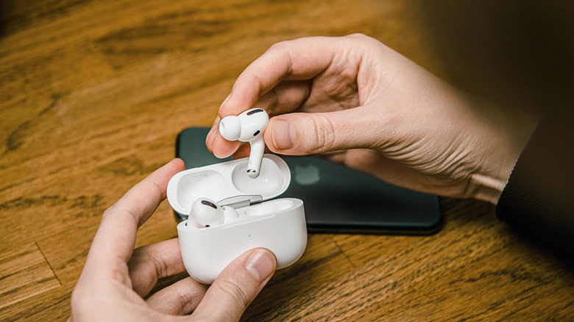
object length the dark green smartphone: 149 millimeters.
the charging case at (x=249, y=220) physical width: 56 millimeters.
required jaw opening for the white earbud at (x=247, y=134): 20 millimeters.
